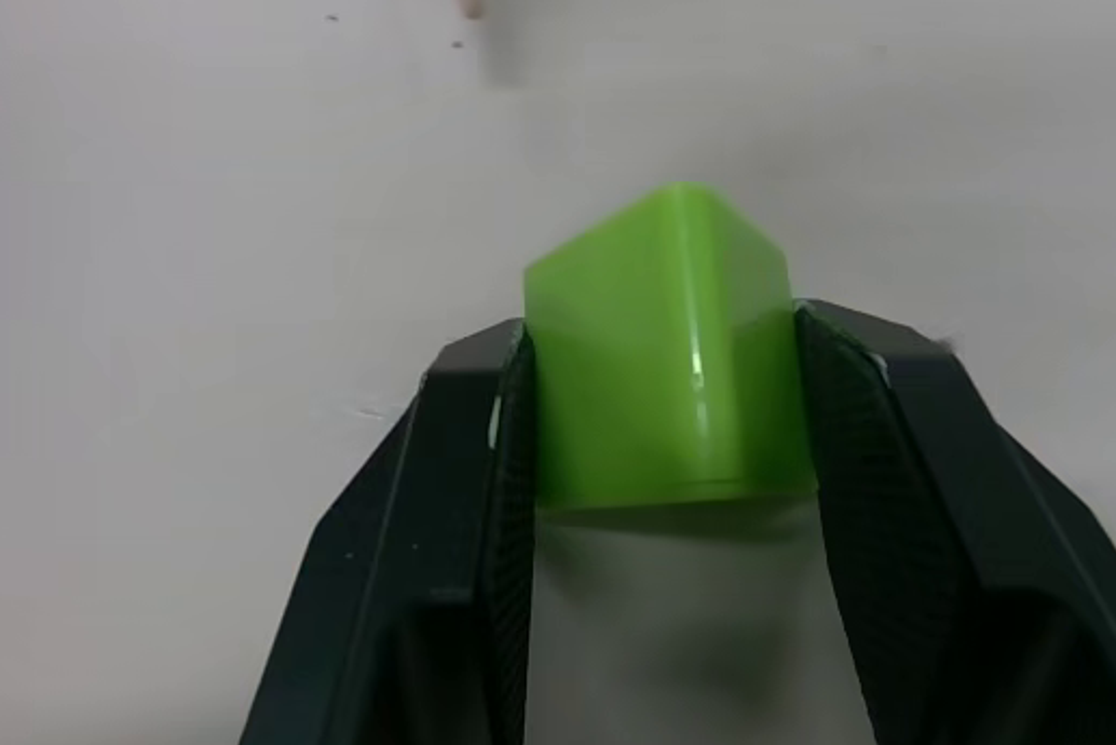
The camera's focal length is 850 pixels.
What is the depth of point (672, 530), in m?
0.093
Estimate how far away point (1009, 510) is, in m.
0.061
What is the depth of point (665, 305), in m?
0.081
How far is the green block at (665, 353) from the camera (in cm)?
8.2
